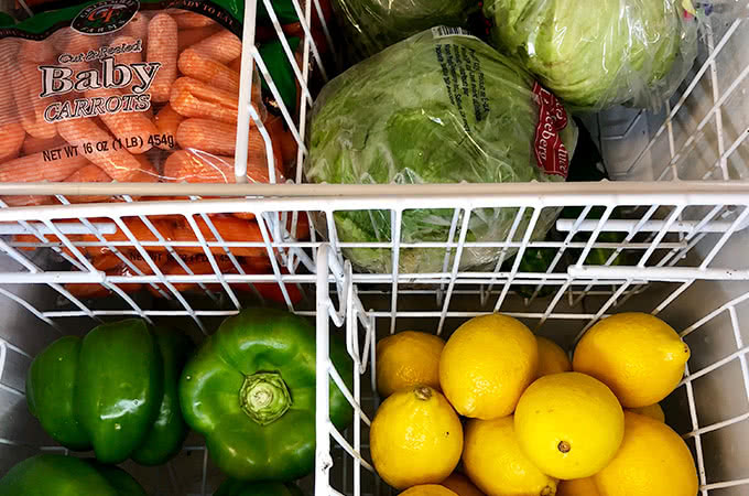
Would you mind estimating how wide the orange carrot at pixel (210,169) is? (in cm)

The orange carrot at pixel (210,169): about 1.6 centimeters.

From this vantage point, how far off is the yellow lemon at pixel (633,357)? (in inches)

I'd estimate 21.6 inches.

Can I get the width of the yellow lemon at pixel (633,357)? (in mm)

Somewhere near 61 millimeters.

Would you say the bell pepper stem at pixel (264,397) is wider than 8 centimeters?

no

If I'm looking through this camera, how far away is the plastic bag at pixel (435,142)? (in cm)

Somewhere near 53.7 centimeters.

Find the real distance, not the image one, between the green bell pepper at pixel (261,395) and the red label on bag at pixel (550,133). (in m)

Around 0.232 meters, point to point.

